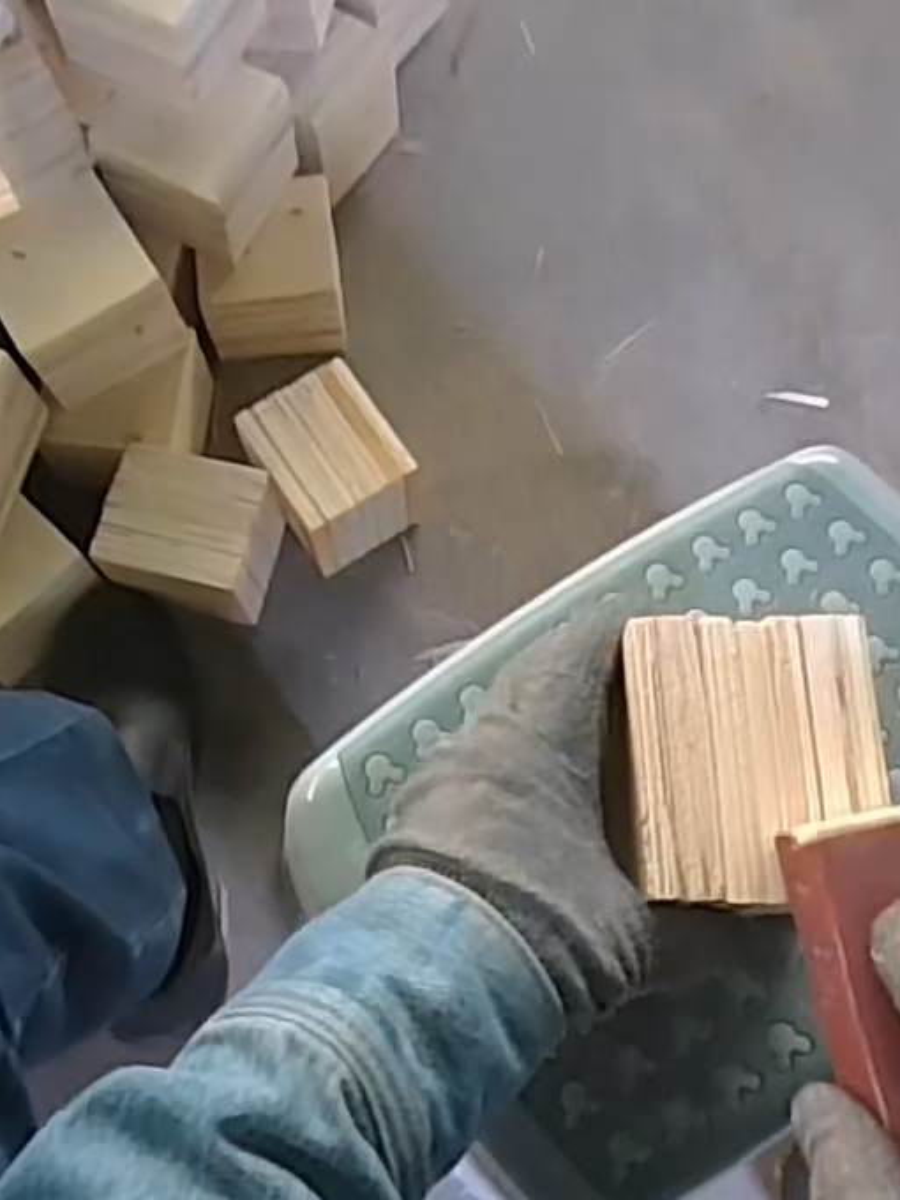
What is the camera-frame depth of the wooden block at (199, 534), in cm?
78.7
